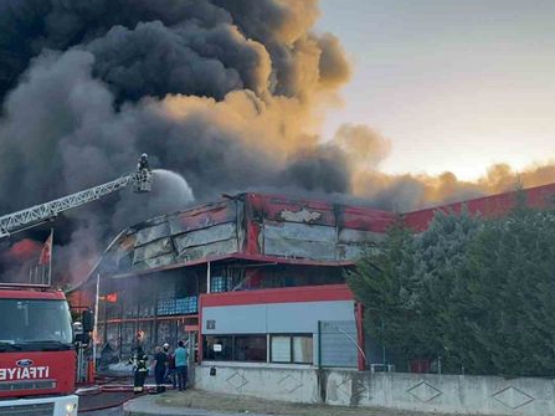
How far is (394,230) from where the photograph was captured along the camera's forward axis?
19.7m

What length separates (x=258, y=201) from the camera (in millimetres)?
36650

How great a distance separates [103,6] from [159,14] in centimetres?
416

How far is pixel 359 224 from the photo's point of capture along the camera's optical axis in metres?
40.6

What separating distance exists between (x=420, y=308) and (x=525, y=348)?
10.1ft

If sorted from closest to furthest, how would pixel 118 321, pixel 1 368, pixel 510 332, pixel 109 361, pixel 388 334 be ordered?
pixel 1 368 < pixel 510 332 < pixel 388 334 < pixel 109 361 < pixel 118 321

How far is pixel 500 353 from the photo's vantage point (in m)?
15.9

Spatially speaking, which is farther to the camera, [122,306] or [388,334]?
[122,306]

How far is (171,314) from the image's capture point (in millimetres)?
38386

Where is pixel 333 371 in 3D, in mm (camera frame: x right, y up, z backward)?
(1393, -4096, -18855)

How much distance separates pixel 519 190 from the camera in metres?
17.4

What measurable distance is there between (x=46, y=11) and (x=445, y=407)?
163 feet

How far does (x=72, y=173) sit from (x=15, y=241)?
24.2ft

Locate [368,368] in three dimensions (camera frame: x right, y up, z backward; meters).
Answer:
(2.37, -4.19, -19.79)

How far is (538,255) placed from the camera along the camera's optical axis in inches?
611

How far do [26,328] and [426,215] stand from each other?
1086 inches

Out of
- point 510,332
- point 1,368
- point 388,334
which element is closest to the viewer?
point 1,368

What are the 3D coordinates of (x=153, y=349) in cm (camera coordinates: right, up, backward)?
(-622, -710, -3745)

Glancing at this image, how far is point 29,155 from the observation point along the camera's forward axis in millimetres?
55163

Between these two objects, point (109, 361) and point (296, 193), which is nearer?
point (109, 361)

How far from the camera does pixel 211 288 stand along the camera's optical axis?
37657 millimetres

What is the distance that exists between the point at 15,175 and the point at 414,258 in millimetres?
44803
